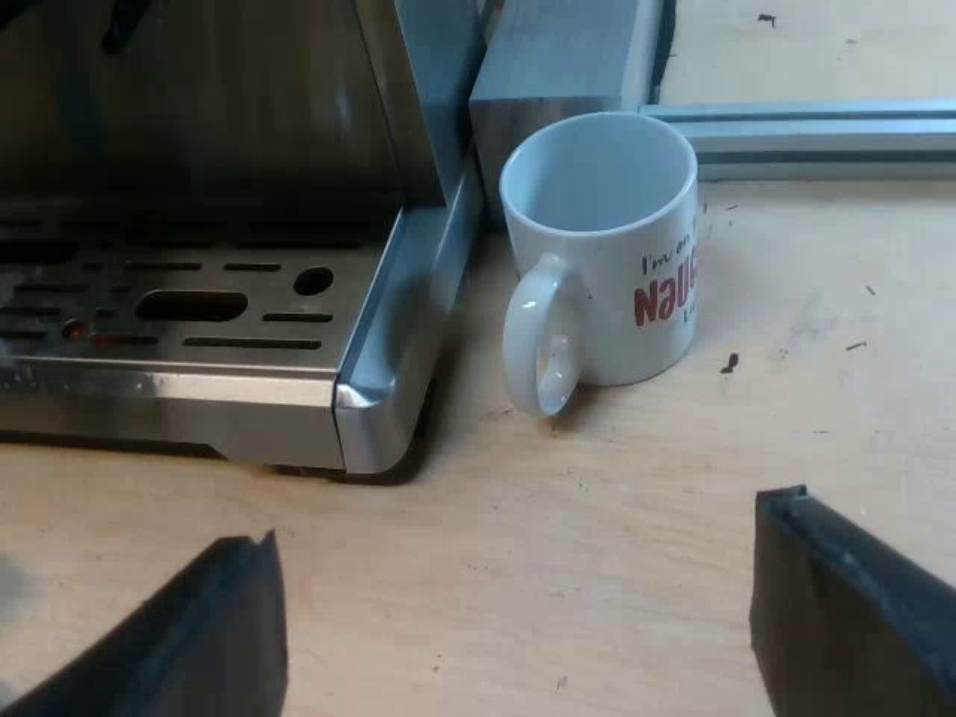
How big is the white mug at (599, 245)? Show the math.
True size ~ 12.1 cm
Opposite edges: (597, 114), (602, 384)
Size in pixels = sqrt((602 - 597)**2 + (384 - 114)**2) = 270 px
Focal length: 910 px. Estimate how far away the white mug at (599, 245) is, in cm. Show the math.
Distance = focal length * true size / size in pixels = 910 * 12.1 / 270 = 40.8 cm
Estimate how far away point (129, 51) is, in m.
0.419
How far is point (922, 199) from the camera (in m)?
0.469
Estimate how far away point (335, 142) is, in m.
0.434
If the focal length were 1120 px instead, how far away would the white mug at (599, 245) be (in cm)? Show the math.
Distance = focal length * true size / size in pixels = 1120 * 12.1 / 270 = 50.2 cm
